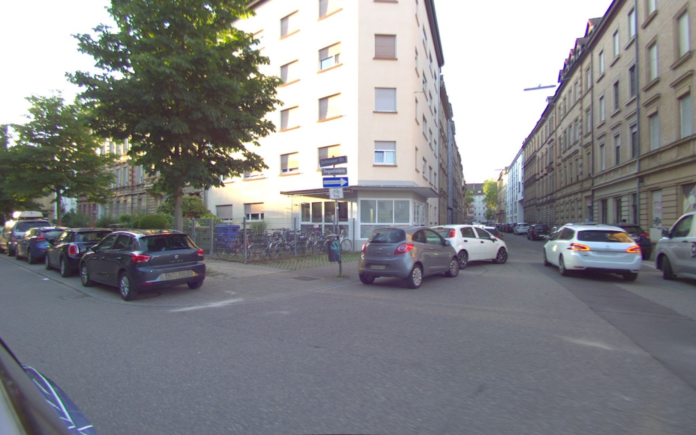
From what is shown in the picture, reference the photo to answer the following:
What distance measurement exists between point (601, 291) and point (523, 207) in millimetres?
64739

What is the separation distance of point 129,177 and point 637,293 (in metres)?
43.0

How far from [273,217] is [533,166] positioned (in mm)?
47355

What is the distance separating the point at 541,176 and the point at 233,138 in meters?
50.5

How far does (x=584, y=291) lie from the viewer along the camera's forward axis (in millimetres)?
8038

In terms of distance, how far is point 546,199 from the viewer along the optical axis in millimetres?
46539

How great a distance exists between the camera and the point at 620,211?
2411cm

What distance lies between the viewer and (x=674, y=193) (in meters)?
16.9

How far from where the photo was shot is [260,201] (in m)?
24.2

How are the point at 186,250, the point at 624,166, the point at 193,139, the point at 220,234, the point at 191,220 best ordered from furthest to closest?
the point at 624,166 > the point at 191,220 > the point at 220,234 > the point at 193,139 > the point at 186,250

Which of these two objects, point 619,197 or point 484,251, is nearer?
point 484,251

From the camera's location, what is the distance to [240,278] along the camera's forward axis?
1061 centimetres

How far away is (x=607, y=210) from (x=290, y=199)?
75.2 feet

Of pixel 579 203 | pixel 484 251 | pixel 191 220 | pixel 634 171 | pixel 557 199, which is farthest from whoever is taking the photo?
pixel 557 199

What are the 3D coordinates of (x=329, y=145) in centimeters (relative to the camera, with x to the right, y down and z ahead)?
(-72, -386, 2021)

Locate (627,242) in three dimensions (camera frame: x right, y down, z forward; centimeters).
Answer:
(703, 63, 892)

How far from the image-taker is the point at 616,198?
2428 cm

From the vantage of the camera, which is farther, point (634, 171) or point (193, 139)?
point (634, 171)

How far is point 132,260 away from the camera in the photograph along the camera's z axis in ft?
24.7

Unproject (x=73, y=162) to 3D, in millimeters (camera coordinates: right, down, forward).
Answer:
(-14305, -2794, 19216)

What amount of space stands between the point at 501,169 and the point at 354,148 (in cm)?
2947

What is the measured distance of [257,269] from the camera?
12.5 metres

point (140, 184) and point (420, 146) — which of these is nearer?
point (420, 146)
